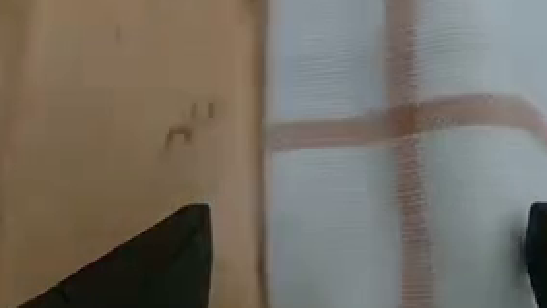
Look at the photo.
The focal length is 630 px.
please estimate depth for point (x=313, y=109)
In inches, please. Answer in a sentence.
Point (x=313, y=109) sits 5 inches from the camera.
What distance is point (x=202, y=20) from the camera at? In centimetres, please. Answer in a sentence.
In camera coordinates, point (x=202, y=20) has a depth of 14 centimetres.
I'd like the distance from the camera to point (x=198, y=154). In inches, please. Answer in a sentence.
The range from the camera to point (x=198, y=154) is 5 inches.
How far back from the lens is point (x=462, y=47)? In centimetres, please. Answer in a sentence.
Point (x=462, y=47) lies at roughly 12 centimetres from the camera.
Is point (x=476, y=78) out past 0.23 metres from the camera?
no
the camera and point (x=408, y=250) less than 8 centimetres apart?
no
